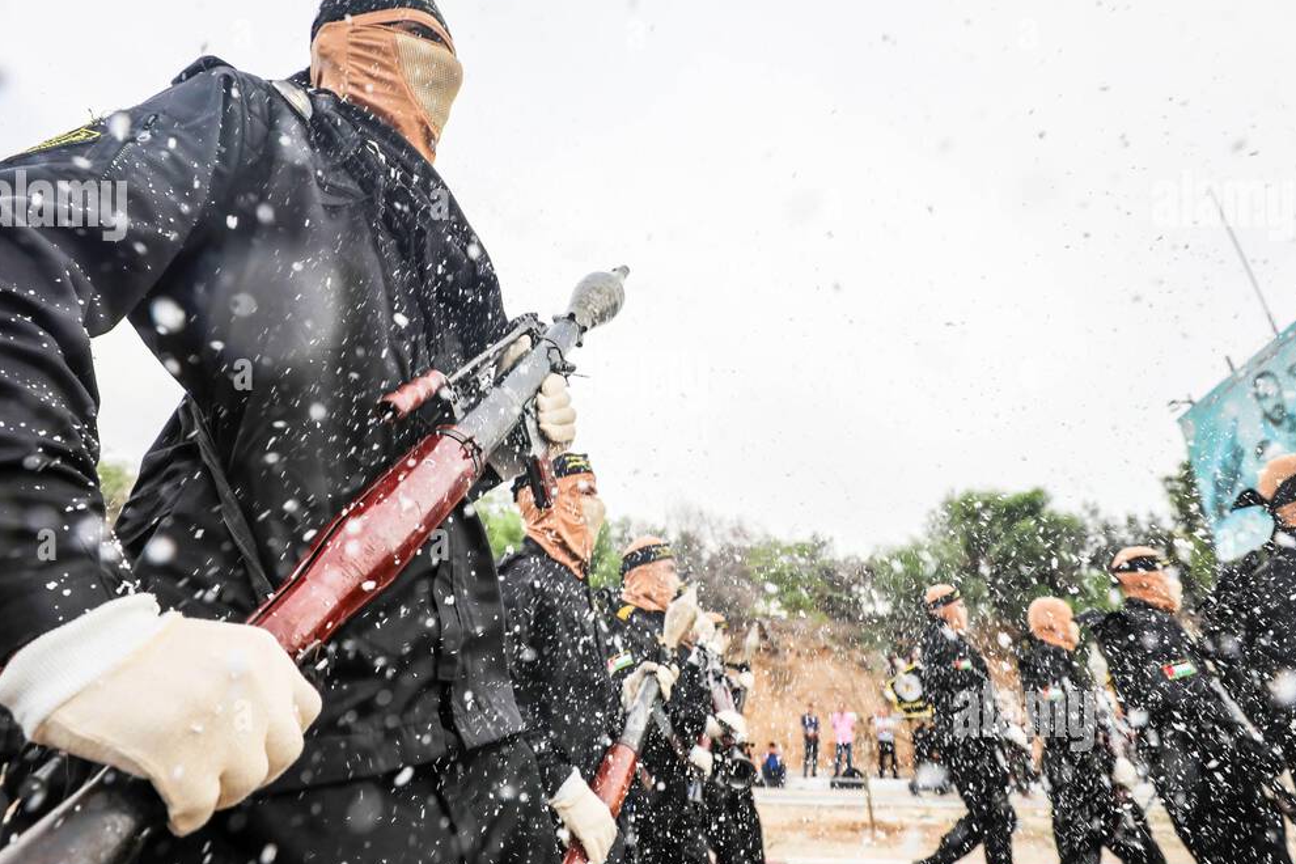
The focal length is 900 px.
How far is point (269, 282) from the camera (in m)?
0.786
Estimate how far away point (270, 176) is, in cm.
81.1
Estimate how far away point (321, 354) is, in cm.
80.7
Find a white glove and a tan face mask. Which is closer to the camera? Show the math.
White glove: at (165, 702), depth ≈ 53.5 cm
Tan face mask: at (392, 71), depth ≈ 106.2 cm
Comparison: 53.5 < 106.2
Answer: white glove
